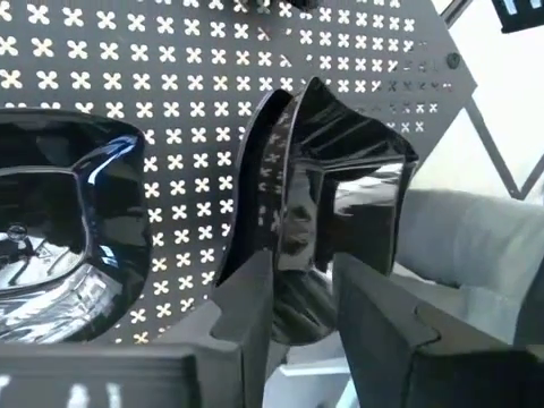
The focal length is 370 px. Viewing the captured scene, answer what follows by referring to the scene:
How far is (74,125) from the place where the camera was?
0.131m

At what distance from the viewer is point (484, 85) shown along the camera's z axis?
1.751 metres

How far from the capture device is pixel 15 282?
13.1cm

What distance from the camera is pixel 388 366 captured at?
2.69 inches

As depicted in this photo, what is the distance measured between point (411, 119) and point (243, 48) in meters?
0.113

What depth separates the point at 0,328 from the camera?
0.419 feet

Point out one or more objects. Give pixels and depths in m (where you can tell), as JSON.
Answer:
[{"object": "glossy black mini plate", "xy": [319, 194]}, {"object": "black perforated tray", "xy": [170, 68], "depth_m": 0.157}]

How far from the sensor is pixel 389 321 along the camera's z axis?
6.7 cm

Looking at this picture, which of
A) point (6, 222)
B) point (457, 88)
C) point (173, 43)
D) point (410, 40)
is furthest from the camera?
point (457, 88)

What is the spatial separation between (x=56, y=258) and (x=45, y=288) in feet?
0.039

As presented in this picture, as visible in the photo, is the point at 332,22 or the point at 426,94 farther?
the point at 426,94

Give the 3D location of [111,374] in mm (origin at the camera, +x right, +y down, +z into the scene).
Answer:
(-15, 16, 34)

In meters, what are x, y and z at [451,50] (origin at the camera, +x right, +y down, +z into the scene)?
(0.111, -0.095, 0.224)

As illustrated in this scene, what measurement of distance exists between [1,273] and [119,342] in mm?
61

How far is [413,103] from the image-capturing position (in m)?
0.219

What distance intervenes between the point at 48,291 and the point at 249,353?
0.108m

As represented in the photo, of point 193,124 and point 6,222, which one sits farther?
point 193,124

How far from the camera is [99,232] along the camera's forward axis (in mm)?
140
